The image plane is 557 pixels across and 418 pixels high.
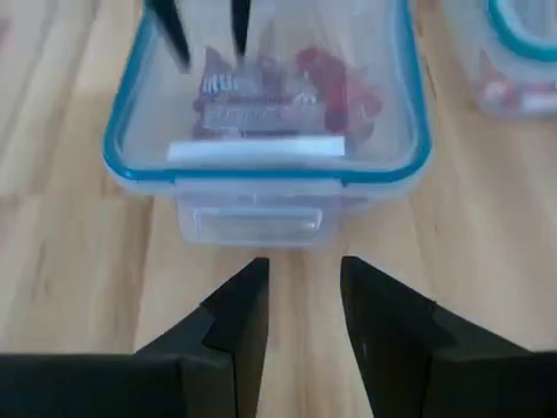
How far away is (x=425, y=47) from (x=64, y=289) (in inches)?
13.17

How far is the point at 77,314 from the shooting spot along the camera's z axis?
229mm

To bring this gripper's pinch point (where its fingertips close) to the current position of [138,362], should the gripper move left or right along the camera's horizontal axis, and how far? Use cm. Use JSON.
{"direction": "left", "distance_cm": 2.1}

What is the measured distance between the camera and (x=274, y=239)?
0.236 meters

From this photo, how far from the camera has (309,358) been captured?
211 mm

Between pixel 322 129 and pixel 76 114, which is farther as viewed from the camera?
pixel 76 114

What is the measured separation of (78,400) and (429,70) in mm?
336

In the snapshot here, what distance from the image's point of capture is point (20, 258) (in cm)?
25.0

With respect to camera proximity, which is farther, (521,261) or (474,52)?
(474,52)

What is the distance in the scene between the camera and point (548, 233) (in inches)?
9.34

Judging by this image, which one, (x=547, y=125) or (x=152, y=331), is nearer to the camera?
(x=152, y=331)

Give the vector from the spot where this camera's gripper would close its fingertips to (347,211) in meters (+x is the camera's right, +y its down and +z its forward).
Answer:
(0.037, -0.017, 0.144)

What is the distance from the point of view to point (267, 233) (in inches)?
9.04

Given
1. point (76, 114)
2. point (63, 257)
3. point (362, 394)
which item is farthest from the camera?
point (76, 114)

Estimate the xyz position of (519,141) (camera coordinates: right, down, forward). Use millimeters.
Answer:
(172, -49, 272)

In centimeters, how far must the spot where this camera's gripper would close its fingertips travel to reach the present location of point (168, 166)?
11.0

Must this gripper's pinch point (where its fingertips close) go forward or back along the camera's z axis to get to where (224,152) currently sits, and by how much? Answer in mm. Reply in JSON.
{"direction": "forward", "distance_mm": 83}

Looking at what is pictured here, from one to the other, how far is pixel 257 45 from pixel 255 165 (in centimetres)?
10.7

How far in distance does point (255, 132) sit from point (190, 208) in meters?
0.055

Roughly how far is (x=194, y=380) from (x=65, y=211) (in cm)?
27.0

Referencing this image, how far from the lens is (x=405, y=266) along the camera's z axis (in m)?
0.233

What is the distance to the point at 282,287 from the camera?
0.231m

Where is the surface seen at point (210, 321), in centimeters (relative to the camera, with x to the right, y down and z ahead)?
(-1.2, 2.0, 6.7)

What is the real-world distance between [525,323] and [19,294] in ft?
1.007

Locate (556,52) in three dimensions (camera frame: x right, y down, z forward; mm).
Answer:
(158, -89, 216)

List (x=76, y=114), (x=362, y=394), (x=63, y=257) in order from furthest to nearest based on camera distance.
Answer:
(x=76, y=114) > (x=63, y=257) > (x=362, y=394)

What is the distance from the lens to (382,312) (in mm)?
77
